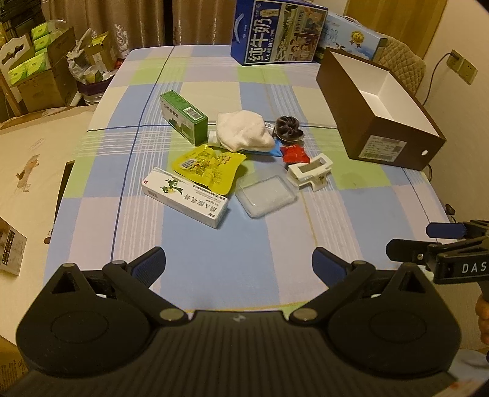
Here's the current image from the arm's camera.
How far does the checked cloth at (214, 244) sit from the yellow packet at (209, 166)? Roughly is fine. 123 millimeters
How far does the white cloth at (243, 131) sit from the green box at (185, 118)? Roughly is fine. 104 millimeters
Given the green box at (185, 118) and the white medicine box at (186, 197), return the one closer to the camera. the white medicine box
distance camera the yellow packet at (209, 166)
Roughly is fine. 355 millimeters
